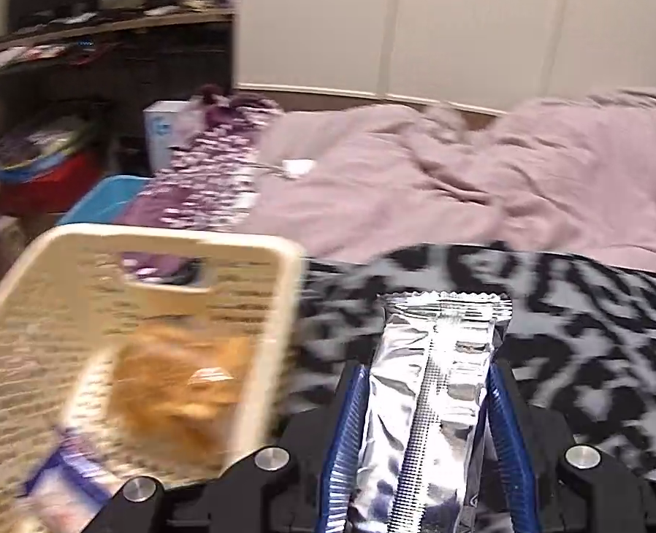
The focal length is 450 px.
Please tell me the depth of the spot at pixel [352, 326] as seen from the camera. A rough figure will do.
Around 27 centimeters.

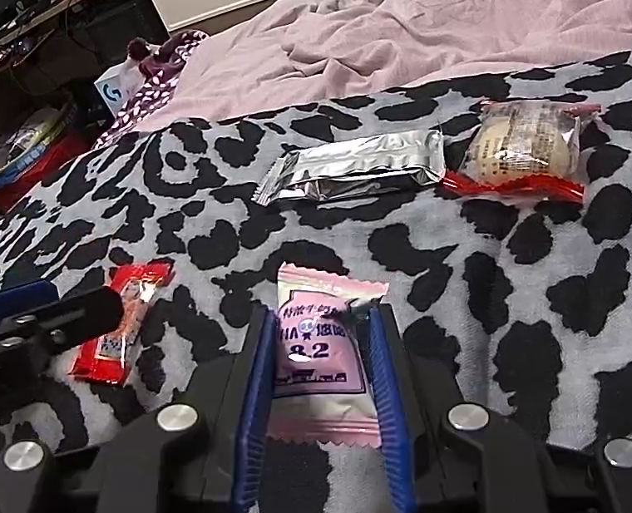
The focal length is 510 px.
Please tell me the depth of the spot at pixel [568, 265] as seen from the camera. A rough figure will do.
Around 17 centimeters.

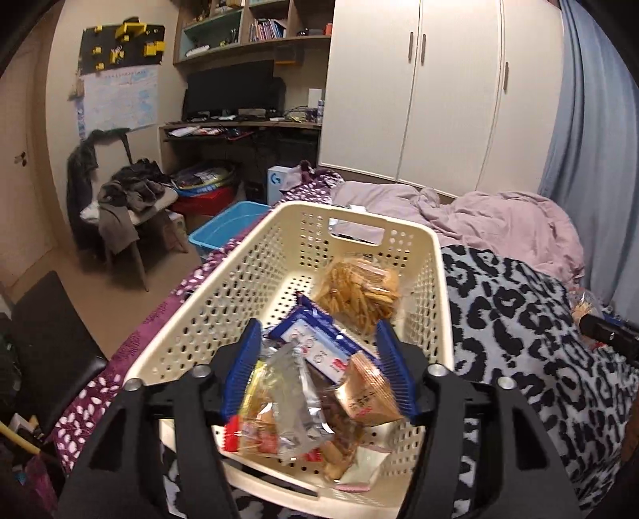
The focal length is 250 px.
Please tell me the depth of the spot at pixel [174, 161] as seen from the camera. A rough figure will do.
Around 183 centimeters.

